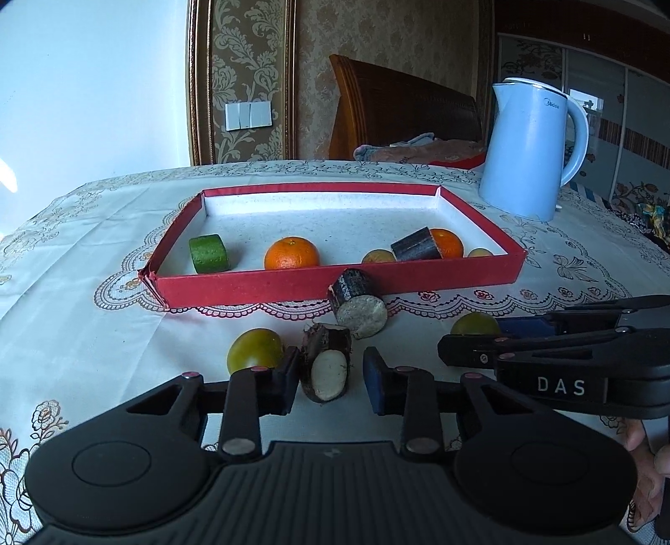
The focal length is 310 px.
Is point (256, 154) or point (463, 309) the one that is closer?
point (463, 309)

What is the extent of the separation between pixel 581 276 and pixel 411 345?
0.261 metres

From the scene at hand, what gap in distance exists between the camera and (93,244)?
30.9 centimetres

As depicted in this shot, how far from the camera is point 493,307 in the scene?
23.5cm

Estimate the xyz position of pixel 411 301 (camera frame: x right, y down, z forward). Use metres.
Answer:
(0.062, 0.017, 0.240)

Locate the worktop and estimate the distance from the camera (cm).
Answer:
(83, 336), 18.2 cm

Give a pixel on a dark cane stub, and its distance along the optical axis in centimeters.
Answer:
[324, 373], 13.5 centimeters

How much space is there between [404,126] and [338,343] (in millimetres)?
1590

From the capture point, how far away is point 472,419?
72mm

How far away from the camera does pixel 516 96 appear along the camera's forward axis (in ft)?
1.230

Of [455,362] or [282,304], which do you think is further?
[282,304]

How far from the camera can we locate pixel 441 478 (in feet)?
0.161

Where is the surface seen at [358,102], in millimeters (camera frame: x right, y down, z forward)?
(111, -735, 1159)

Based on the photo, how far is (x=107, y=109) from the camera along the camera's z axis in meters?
0.613

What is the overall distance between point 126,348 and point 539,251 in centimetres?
44.2

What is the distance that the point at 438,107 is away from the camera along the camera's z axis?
1719mm

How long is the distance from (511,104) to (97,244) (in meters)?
0.632

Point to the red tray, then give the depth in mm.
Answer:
[307, 286], 223 mm

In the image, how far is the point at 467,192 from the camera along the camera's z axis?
1.707 ft

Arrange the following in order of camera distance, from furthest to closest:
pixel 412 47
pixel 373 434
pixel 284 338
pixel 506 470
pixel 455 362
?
pixel 412 47
pixel 284 338
pixel 455 362
pixel 373 434
pixel 506 470
